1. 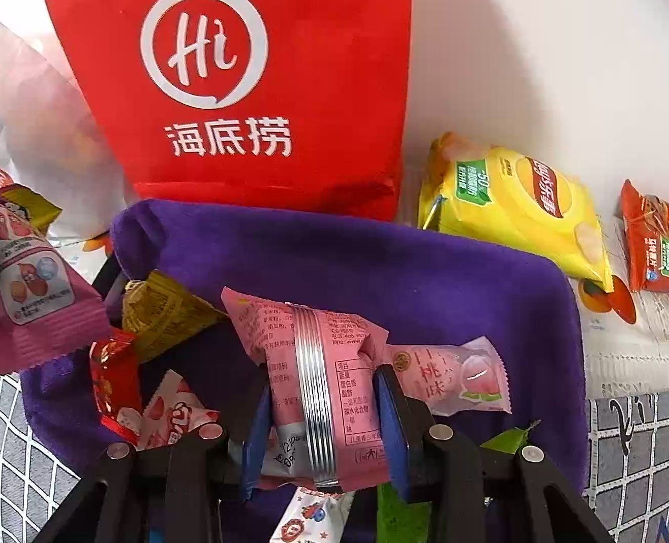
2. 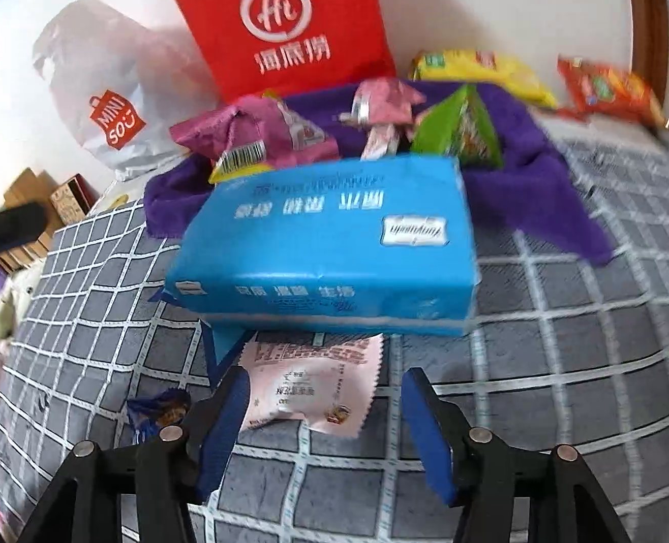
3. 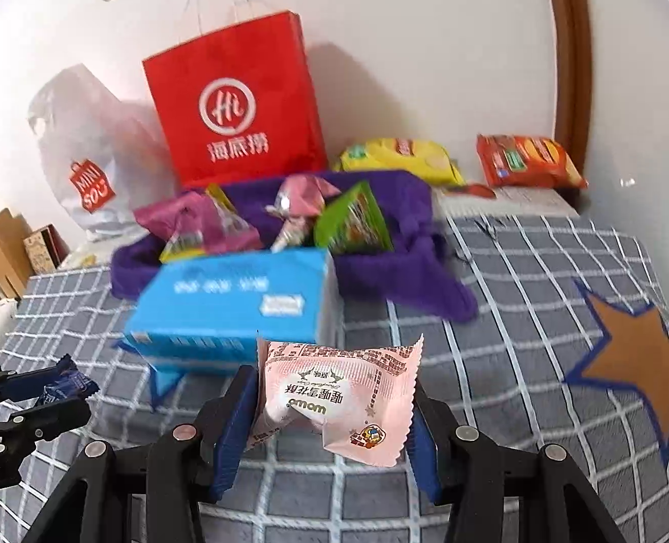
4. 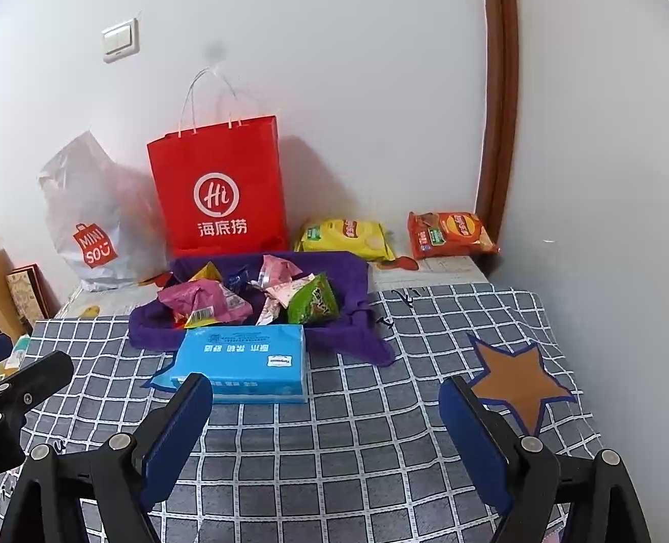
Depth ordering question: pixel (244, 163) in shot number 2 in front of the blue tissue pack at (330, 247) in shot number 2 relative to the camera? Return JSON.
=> {"value": false}
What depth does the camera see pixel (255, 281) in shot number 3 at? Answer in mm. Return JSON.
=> {"value_mm": 213}
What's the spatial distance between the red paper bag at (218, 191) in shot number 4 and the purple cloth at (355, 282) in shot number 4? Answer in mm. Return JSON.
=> {"value_mm": 286}
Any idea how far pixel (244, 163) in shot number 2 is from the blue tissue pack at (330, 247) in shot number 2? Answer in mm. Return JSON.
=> {"value_mm": 122}
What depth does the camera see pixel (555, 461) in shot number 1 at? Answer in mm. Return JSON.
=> {"value_mm": 112}
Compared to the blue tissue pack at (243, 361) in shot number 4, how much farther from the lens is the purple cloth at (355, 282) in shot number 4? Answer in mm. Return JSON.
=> {"value_mm": 171}
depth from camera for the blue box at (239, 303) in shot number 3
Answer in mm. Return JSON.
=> {"value_mm": 200}
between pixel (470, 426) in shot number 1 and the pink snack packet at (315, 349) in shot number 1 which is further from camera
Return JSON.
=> {"value": "pixel (470, 426) in shot number 1"}
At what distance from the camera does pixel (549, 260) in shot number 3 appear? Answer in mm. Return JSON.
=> {"value_mm": 275}
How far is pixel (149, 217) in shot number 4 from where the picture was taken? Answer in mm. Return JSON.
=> {"value_mm": 545}
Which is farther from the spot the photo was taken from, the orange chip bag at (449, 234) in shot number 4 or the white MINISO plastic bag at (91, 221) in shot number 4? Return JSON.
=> {"value": "orange chip bag"}
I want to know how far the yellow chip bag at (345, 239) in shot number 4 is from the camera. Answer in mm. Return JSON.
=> {"value_mm": 605}
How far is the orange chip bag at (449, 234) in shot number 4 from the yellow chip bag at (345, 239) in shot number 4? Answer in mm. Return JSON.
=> {"value_mm": 225}
